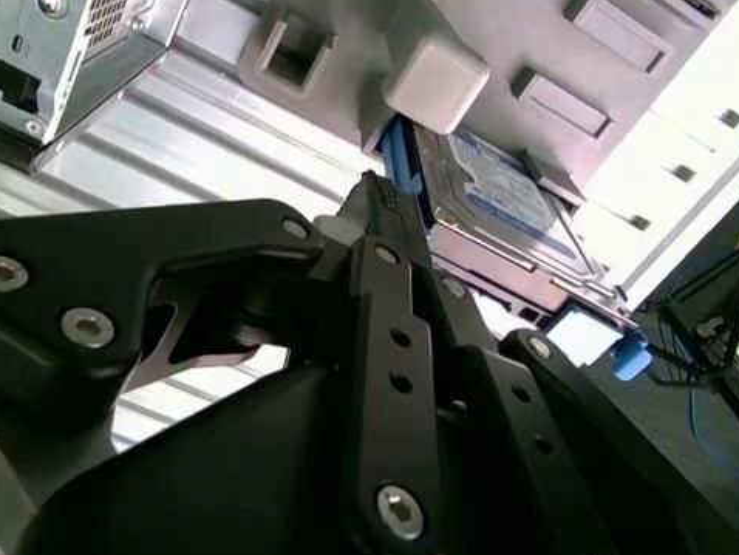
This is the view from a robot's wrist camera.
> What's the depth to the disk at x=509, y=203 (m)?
0.282m.
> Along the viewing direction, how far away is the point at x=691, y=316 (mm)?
1396mm.
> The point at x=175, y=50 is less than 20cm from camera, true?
No.
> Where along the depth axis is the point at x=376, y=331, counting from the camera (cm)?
9.4cm.
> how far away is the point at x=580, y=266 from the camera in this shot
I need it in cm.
26.7cm.
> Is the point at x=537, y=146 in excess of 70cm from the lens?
No.
